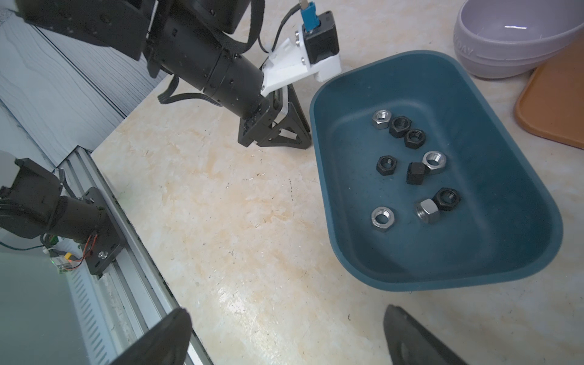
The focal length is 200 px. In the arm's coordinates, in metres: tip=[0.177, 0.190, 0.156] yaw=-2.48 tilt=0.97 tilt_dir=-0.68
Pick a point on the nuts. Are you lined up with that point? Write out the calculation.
Nuts: at (415, 172)
Where the gripper would land if it went straight down: (332, 309)
Error right in the picture ≈ 0.105 m
Error up in the picture ≈ 0.126 m
Picture right, in the arm's axes = (cos(yaw), sin(yaw)) = (cos(-2.48), sin(-2.48)) = (-0.789, -0.614)
Picture up, in the arm's axes = (-sin(yaw), cos(yaw)) = (0.614, -0.789)
Move = error right × picture right + error up × picture up = 0.105 × (-0.789, -0.614) + 0.126 × (0.614, -0.789) = (-0.005, -0.164) m
New position = tip + move = (0.177, 0.190) + (-0.005, -0.164) = (0.172, 0.026) m
Distance to move = √((-0.005)² + (-0.164)²) = 0.164 m
Lined up (within 0.02 m)? 0.164 ≥ 0.02, so no
